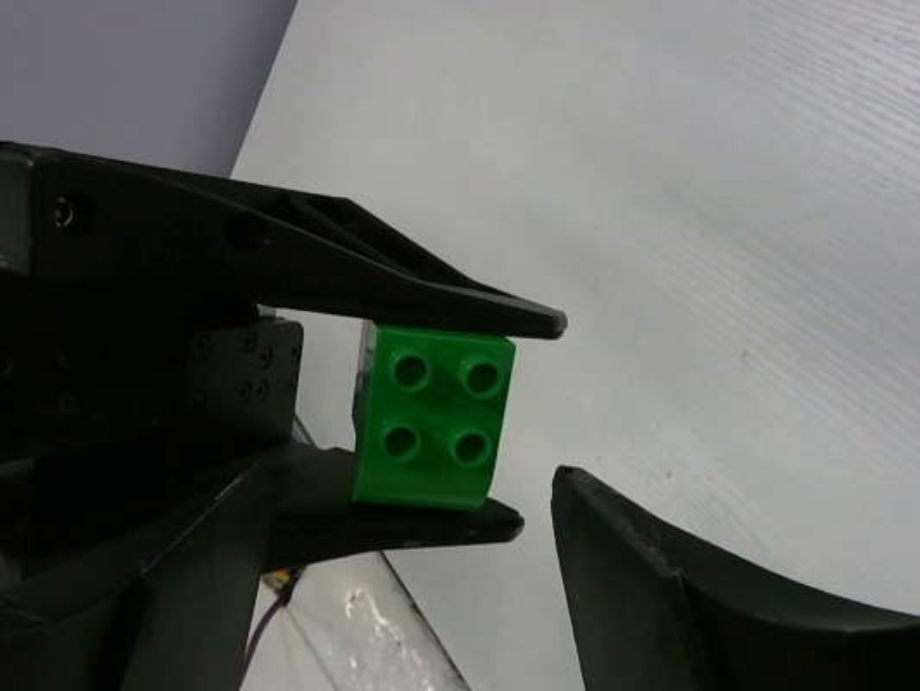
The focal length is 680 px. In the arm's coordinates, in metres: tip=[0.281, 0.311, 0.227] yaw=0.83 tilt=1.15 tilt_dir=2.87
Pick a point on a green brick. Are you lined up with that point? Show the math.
Green brick: pixel (432, 391)
Where the gripper would land if it went straight down: (449, 477)
Offset right in the picture ≈ 0.002 m
Offset up in the picture ≈ 0.020 m
Picture right, in the arm's axes = (cos(yaw), sin(yaw)) = (cos(0.83), sin(0.83)) = (0.675, 0.738)
Picture up, in the arm's axes = (-sin(yaw), cos(yaw)) = (-0.738, 0.675)
Move = offset right × picture right + offset up × picture up = 0.002 × (0.675, 0.738) + 0.020 × (-0.738, 0.675) = (-0.013, 0.015) m
Goal = tip + move = (0.281, 0.311) + (-0.013, 0.015) = (0.268, 0.326) m
Length of the move = √((-0.013)² + 0.015²) = 0.01985 m
Lined up (within 0.02 m)? 0.01985 < 0.02, so yes
